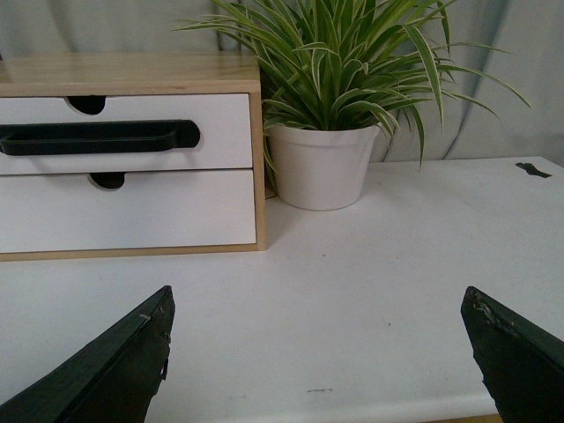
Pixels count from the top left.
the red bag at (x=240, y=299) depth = not in frame
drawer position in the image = (x=219, y=131)
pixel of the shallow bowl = not in this picture
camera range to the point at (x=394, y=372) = 301 mm
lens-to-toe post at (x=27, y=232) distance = not in frame
